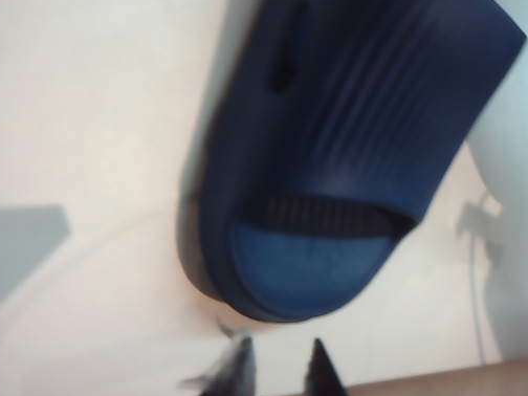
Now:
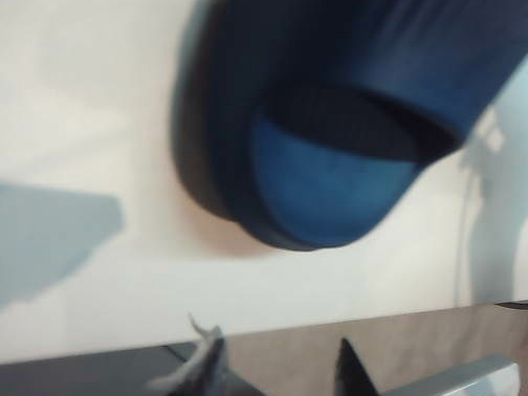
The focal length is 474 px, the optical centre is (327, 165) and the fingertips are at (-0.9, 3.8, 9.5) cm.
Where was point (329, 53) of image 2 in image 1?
[279, 173]
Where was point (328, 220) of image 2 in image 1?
[309, 295]
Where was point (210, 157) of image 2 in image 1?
[202, 255]
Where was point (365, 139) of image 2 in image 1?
[338, 225]
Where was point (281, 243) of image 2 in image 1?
[265, 318]
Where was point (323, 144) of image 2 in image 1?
[300, 234]
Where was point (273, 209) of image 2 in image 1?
[254, 291]
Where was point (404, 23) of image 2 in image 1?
[329, 146]
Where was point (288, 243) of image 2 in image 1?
[272, 317]
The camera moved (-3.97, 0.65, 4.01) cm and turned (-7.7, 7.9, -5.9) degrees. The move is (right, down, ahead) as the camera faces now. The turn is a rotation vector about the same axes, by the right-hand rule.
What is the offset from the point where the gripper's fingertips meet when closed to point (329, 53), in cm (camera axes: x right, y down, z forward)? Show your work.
In image 1: (279, 173)
Lens distortion: small
Corrected for the turn = (279, 173) rotated by (7.7, -7.9, 5.9) degrees = (214, 100)
Disparity in x = 214 - 329 = -115 px
Pixels from centre = 214 - 327 = -113 px
Depth = (focal length × move right - pixels from centre × move ahead) / disparity = (474 × (-3.97) - (-113) × 4.01) / (-115) = (-1881.78 - (-453.13)) / (-115) = -1428.65 / (-115) = 12.4 cm
Right of the camera = (x - centre x) × depth / focal length = (329 - 327) × 12.4 / 474 = 0.1 cm
Down from the camera = (y - centre y) × depth / focal length = (53 - 165) × 12.4 / 474 = -2.9 cm
From the fingertips = (right, down, depth) - fingertips = (0.1, -2.9, 12.4) - (-0.9, 3.8, 9.5) = (1.0, -6.7, 2.9) cm
If I closed now, would that point be between the fingertips? no
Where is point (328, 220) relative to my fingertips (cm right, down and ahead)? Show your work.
In image 1: (309, 295)
Lens distortion: small
Corrected for the turn = (309, 295) rotated by (7.7, -7.9, 5.9) degrees = (234, 224)
Disparity in x = 234 - 328 = -94 px
Pixels from centre = 234 - 327 = -93 px
Depth = (focal length × move right - pixels from centre × move ahead) / disparity = (474 × (-3.97) - (-93) × 4.01) / (-94) = (-1881.78 - (-372.93)) / (-94) = -1508.85 / (-94) = 16.1 cm
Right of the camera = (x - centre x) × depth / focal length = (328 - 327) × 16.1 / 474 = 0.0 cm
Down from the camera = (y - centre y) × depth / focal length = (220 - 165) × 16.1 / 474 = 1.9 cm
From the fingertips = (right, down, depth) - fingertips = (0.0, 1.9, 16.1) - (-0.9, 3.8, 9.5) = (0.9, -1.9, 6.6) cm
If I closed now, would that point be between the fingertips? no
